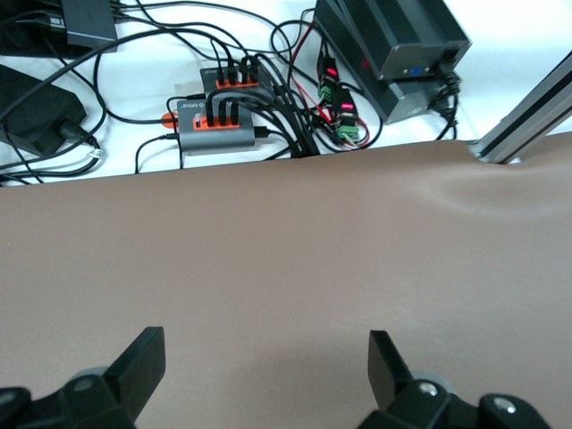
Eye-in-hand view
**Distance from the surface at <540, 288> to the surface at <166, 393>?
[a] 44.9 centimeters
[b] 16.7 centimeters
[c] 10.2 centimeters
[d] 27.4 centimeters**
[a]

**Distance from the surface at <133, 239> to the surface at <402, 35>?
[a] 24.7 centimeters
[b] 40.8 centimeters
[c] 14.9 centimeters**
[b]

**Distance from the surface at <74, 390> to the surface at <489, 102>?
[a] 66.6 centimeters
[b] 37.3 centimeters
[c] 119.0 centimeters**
[a]

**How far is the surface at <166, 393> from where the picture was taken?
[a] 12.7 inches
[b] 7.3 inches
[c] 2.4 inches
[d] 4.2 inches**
[a]

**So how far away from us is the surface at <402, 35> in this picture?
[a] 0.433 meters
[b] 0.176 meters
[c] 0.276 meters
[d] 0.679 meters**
[a]

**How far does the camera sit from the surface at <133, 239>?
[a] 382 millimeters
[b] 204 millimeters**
[a]

